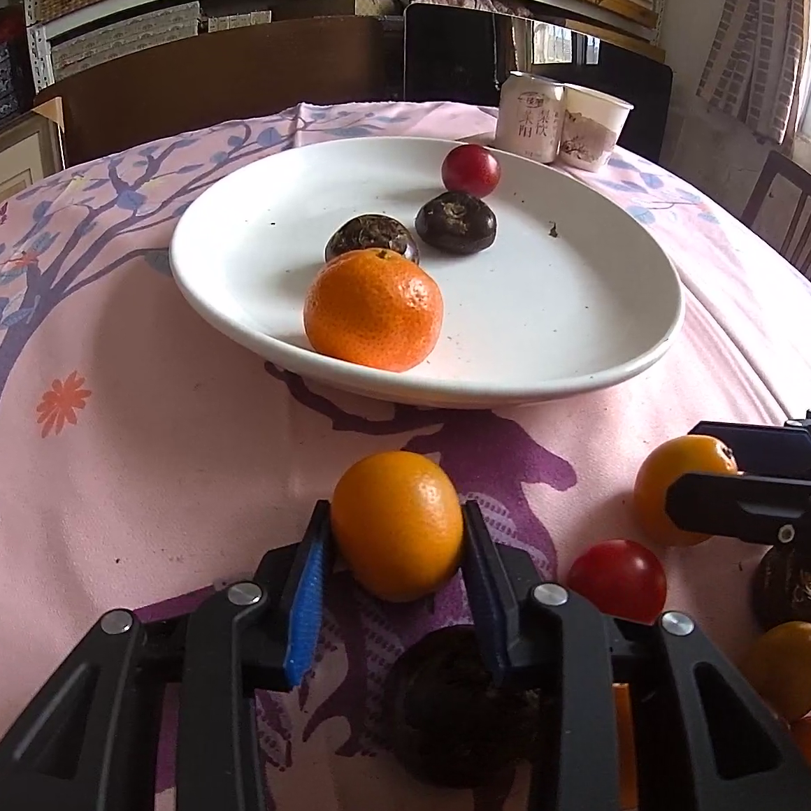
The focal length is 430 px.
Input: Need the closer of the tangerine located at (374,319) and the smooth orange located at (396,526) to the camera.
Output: The smooth orange.
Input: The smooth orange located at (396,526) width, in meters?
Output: 0.032 meters.
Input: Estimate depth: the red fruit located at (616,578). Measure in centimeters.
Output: 9.6 centimeters.
